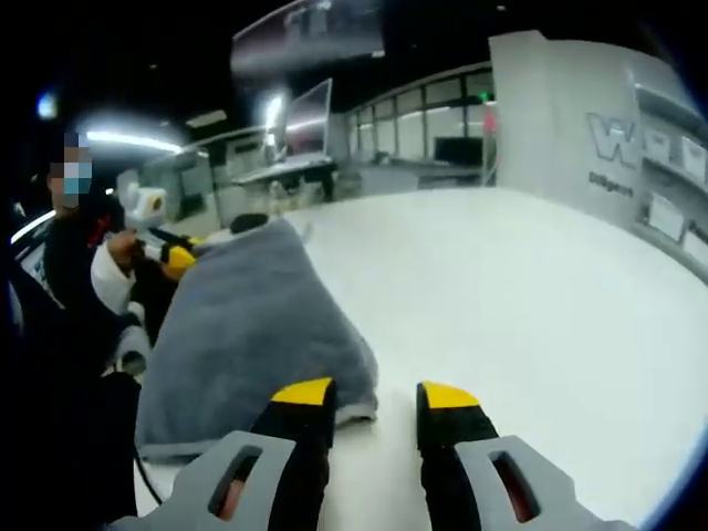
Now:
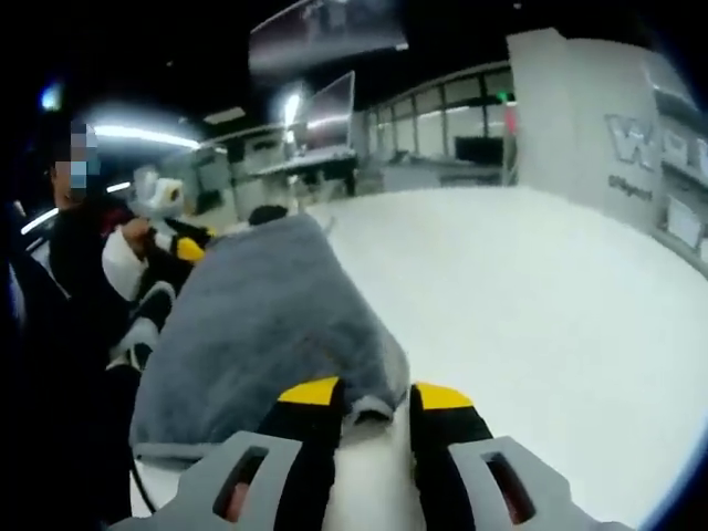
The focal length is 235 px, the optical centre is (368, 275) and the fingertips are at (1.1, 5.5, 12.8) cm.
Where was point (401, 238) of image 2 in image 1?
[374, 242]
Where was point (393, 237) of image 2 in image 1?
[366, 241]
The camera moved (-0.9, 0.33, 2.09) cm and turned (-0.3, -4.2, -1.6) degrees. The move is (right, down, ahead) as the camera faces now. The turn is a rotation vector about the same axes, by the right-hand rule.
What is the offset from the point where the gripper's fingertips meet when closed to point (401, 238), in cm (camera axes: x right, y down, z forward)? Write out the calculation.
Same point in image 1: (374, 242)
Lens distortion: small
Without the rotation = (374, 242) rotated by (0.3, 4.2, 1.6) degrees = (392, 241)
Shift in x = 392 − 401 = -9 px, too small to triangulate
Depth ≈ 34.8 cm
Right of the camera = (x − centre x) × depth / focal length = (401 − 368) × 34.8 / 235 = 4.9 cm
Down from the camera = (y − centre y) × depth / focal length = (238 − 275) × 34.8 / 235 = -5.5 cm
Offset = (right, down, depth) − fingertips = (4.9, -5.5, 34.8) − (1.1, 5.5, 12.8) = (3.8, -11.0, 22.0) cm
If I closed now, would that point be between the fingertips? no
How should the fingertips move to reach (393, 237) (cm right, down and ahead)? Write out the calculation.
Same point in image 1: (366, 241)
Lens distortion: small
Without the rotation = (366, 241) rotated by (0.3, 4.2, 1.6) degrees = (384, 240)
Shift in x = 384 − 393 = -9 px, too small to triangulate
Depth ≈ 35.4 cm
Right of the camera ≈ 3.8 cm
Down from the camera ≈ -5.9 cm
Offset = (right, down, depth) − fingertips = (3.8, -5.9, 35.4) − (1.1, 5.5, 12.8) = (2.7, -11.4, 22.6) cm
If I closed now, would that point be between the fingertips? no
